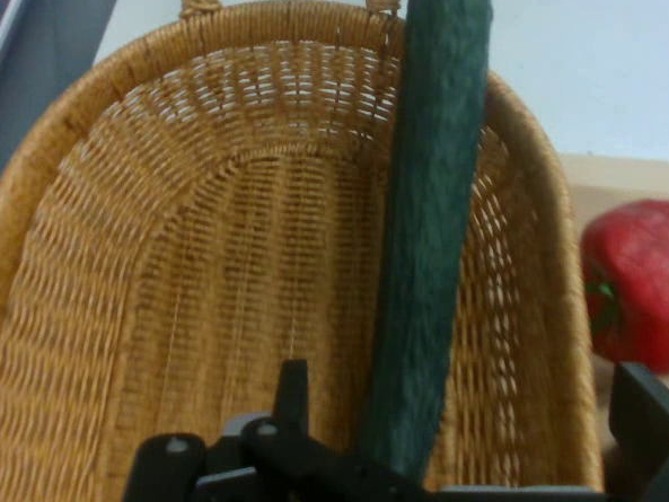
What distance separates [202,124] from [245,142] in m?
0.026

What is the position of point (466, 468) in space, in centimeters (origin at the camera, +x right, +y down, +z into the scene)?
(6.1, 10.1, 31.7)

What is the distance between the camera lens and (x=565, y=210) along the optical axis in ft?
0.960

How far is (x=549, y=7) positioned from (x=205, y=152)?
0.790 feet

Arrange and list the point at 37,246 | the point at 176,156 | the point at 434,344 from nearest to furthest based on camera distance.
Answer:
the point at 434,344 → the point at 37,246 → the point at 176,156

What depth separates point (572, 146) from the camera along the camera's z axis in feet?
1.318

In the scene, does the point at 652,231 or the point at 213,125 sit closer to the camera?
the point at 652,231

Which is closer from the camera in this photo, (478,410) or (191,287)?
(478,410)

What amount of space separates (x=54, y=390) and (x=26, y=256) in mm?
66

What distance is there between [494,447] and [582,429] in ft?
0.213

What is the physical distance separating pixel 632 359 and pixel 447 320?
9.4cm

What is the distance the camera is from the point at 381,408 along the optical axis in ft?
0.987

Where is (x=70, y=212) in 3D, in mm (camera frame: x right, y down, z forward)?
(-137, -20, 358)

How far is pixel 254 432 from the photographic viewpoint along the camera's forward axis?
0.423 feet

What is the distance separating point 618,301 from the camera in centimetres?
30.8

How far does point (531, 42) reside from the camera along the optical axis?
0.435 meters

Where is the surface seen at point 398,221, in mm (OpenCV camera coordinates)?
(29, -13, 304)

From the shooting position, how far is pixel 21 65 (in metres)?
0.492

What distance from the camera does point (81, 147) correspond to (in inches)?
14.13

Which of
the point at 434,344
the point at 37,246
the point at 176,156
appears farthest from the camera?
the point at 176,156

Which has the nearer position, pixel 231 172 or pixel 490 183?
pixel 490 183

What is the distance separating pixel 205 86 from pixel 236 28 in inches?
1.50

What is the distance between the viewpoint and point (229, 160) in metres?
0.403
